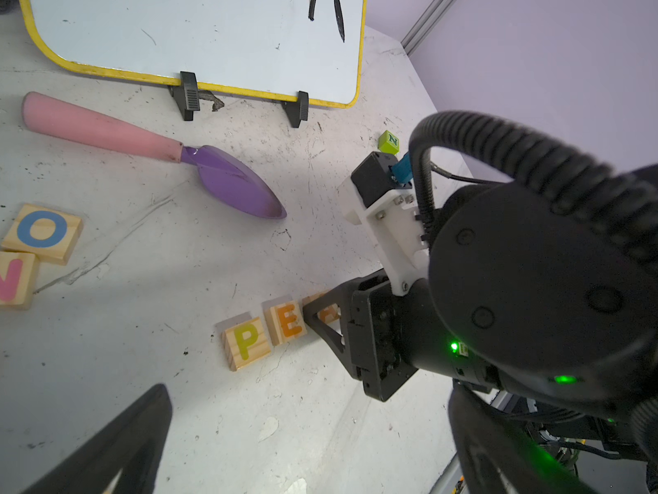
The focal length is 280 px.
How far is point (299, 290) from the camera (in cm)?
27.7
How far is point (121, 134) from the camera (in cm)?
21.5
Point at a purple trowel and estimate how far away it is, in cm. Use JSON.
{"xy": [52, 117], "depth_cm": 19.7}
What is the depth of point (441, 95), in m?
0.717
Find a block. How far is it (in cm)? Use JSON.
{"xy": [44, 232], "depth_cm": 17.6}
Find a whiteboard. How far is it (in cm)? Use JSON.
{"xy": [252, 47], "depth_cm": 29.7}
